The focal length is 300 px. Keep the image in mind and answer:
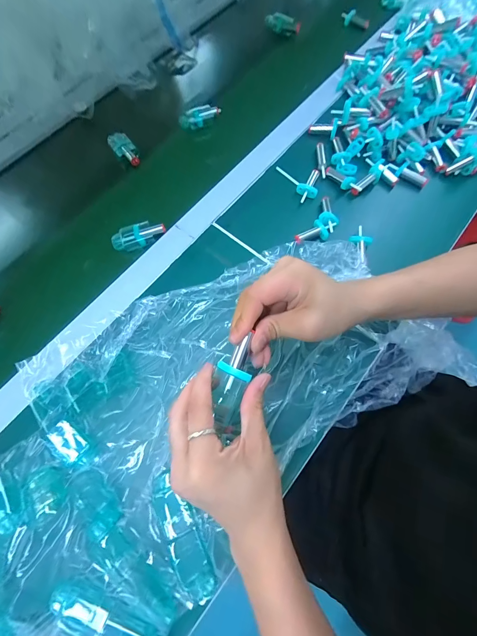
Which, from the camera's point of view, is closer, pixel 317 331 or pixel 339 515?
pixel 317 331

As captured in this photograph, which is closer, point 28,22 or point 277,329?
point 277,329

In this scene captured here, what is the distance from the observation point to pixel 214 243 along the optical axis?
0.432m

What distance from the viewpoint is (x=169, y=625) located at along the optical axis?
0.282m

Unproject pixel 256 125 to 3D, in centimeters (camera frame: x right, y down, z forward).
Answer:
(5.4, -57.0, 87.3)

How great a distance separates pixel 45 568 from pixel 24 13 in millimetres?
748

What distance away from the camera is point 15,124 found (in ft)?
1.532

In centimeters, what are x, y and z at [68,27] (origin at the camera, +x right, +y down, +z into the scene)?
(-27.4, -46.6, 47.5)

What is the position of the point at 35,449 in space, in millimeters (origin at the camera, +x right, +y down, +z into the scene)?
(-224, 145, 327)

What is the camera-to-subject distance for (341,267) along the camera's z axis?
1.205 ft

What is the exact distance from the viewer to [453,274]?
0.300 meters

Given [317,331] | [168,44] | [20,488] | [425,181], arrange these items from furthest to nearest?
[168,44]
[425,181]
[20,488]
[317,331]

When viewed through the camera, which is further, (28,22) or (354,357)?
(28,22)

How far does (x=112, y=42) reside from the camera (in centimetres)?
47.8

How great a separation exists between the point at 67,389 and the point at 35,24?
0.574 metres

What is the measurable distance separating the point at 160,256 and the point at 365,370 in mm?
315

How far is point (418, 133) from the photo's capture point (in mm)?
466

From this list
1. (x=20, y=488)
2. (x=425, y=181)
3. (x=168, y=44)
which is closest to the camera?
(x=20, y=488)

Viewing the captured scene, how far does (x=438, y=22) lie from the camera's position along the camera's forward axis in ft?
1.547

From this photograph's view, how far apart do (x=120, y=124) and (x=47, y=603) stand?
0.812m

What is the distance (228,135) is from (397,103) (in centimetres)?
55.3

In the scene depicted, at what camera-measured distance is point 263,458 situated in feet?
0.772

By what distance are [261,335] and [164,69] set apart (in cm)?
67.7
